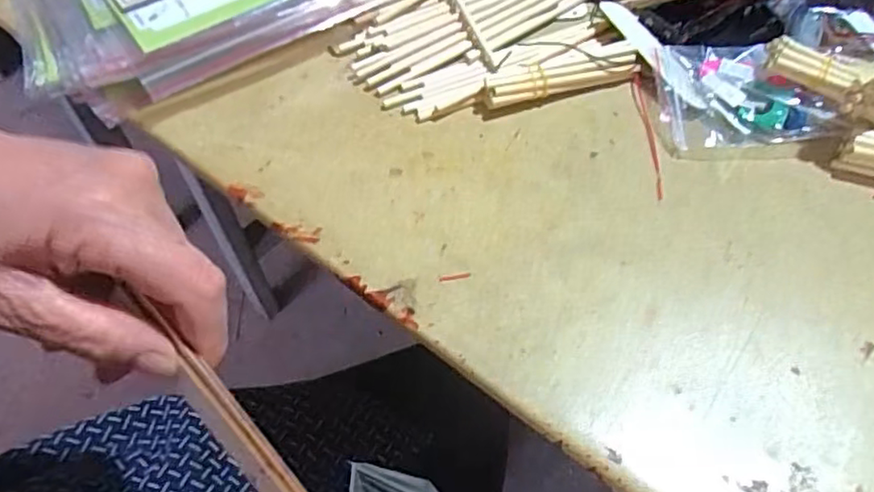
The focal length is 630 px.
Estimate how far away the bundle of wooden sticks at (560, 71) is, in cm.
39.9
